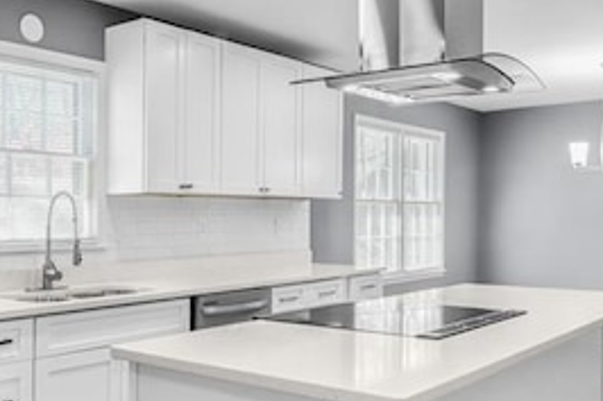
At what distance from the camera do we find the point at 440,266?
7.78 metres

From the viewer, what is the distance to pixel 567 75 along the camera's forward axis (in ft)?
21.3

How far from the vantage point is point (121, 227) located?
403 cm

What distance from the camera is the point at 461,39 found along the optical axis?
2748 millimetres

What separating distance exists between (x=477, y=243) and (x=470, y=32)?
6006 mm

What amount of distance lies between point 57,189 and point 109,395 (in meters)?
1.18

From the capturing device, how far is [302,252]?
5594 millimetres

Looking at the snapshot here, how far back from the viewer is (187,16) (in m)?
4.32

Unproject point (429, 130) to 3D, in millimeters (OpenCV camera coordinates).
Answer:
(1193, -662, 7480)

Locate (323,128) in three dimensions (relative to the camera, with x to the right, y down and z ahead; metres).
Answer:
(0.13, -0.49, 5.23)

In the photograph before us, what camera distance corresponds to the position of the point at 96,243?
151 inches

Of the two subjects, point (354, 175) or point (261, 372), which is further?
point (354, 175)

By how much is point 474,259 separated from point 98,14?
5.70 meters

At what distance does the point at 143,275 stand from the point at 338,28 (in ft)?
6.32

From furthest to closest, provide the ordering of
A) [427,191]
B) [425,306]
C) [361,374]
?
1. [427,191]
2. [425,306]
3. [361,374]

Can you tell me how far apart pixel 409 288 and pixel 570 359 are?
13.2ft

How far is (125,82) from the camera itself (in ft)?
12.8

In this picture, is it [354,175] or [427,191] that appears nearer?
[354,175]

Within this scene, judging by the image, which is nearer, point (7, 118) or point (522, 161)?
point (7, 118)

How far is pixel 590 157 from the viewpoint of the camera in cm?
784

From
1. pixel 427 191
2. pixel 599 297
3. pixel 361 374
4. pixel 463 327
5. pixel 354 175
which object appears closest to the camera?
pixel 361 374

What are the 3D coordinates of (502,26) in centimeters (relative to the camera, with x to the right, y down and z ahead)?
(118, -105, 482)

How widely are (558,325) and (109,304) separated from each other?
5.65 feet
